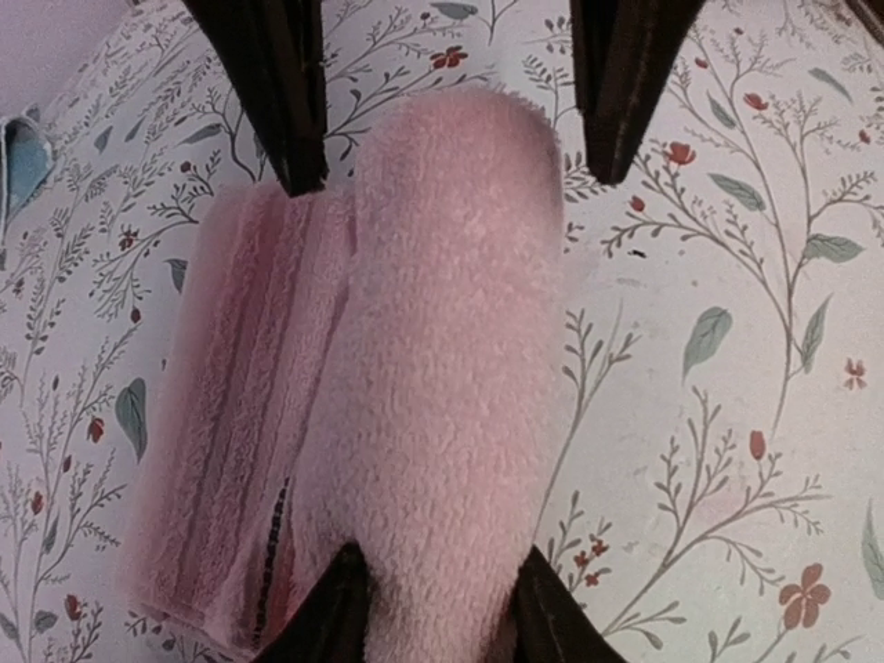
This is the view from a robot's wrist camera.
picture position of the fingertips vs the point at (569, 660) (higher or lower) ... higher
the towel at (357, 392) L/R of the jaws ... left
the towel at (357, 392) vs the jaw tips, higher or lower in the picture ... higher
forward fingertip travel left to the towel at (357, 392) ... 1.8 cm
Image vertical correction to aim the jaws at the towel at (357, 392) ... up
